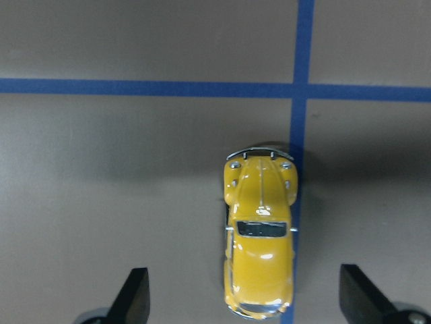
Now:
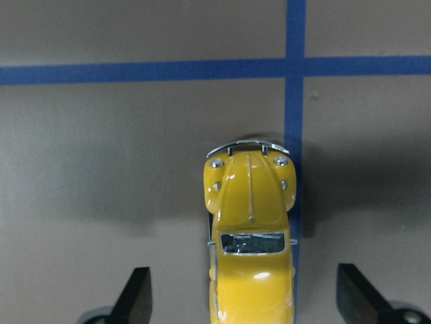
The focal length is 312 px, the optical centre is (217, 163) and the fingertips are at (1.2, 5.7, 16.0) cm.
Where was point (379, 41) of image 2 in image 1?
[368, 74]
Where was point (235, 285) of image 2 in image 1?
[247, 263]
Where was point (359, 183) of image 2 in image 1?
[349, 185]
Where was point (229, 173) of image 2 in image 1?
[244, 173]
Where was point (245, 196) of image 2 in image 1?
[256, 192]
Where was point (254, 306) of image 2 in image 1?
[262, 280]
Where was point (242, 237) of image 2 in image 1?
[253, 224]
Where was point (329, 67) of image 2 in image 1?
[328, 92]
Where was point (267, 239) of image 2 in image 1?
[272, 226]
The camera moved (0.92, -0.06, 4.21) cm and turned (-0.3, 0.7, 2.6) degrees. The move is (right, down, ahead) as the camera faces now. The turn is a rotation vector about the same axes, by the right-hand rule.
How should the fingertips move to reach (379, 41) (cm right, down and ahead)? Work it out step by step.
Same point in image 1: (368, 74)
Lens distortion: small
Without the rotation = (368, 74) rotated by (0.3, -0.7, -2.6) degrees = (359, 66)
Parallax in y = 66 - 41 = 25 px
Pixels from centre = 66 - 163 = -97 px
Depth = (focal length * move down - pixels from centre * move ahead) / parallax = (312 * (-0.06) - (-97) * 4.21) / 25 = (-18.72 - (-408.37)) / 25 = 389.65 / 25 = 15.6 cm
Right of the camera = (x - centre x) * depth / focal length = (379 - 217) * 15.6 / 312 = 8.1 cm
Down from the camera = (y - centre y) * depth / focal length = (41 - 163) * 15.6 / 312 = -6.1 cm
From the fingertips = (right, down, depth) - fingertips = (8.1, -6.1, 15.6) - (1.2, 5.7, 16.0) = (6.9, -11.8, -0.4) cm
Is that point where the fingertips would close? no
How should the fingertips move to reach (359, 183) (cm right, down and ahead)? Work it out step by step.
Same point in image 1: (349, 185)
Lens distortion: small
Without the rotation = (349, 185) rotated by (0.3, -0.7, -2.6) degrees = (345, 177)
Parallax in x = 345 - 359 = -14 px
Pixels from centre = 345 - 217 = 128 px
Depth = (focal length * move right - pixels from centre * move ahead) / parallax = (312 * 0.92 - 128 * 4.21) / (-14) = (287.04 - 538.88) / (-14) = -251.84 / (-14) = 18.0 cm
Right of the camera = (x - centre x) * depth / focal length = (359 - 217) * 18.0 / 312 = 8.2 cm
Down from the camera = (y - centre y) * depth / focal length = (183 - 163) * 18.0 / 312 = 1.2 cm
From the fingertips = (right, down, depth) - fingertips = (8.2, 1.2, 18.0) - (1.2, 5.7, 16.0) = (7.0, -4.5, 2.0) cm
Is that point where the fingertips would close? no
